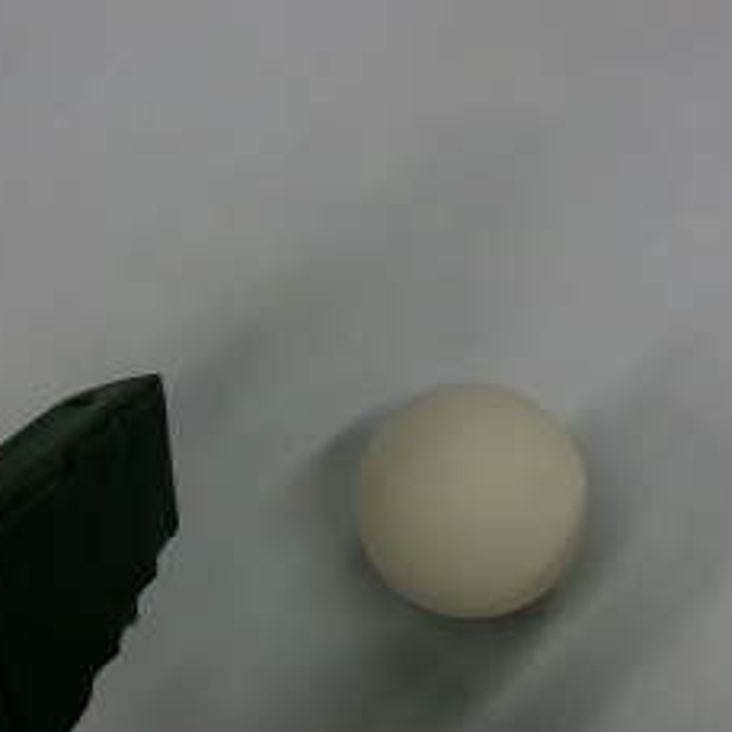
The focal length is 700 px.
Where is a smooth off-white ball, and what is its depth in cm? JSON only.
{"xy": [468, 493], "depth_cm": 10.5}
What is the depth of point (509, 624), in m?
0.133
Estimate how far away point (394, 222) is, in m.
0.161
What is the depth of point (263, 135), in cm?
16.8
